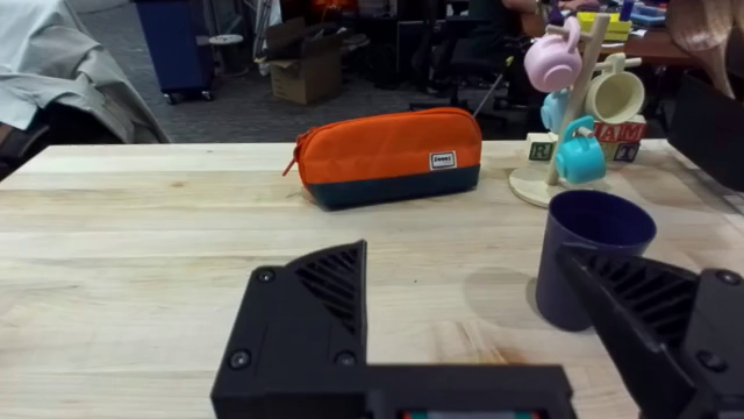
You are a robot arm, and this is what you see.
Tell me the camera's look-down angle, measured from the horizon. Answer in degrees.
Approx. 35 degrees

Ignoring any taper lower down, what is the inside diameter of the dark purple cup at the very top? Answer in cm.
Approx. 6.8cm

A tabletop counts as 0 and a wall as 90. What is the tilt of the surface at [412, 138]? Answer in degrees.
Approx. 72 degrees

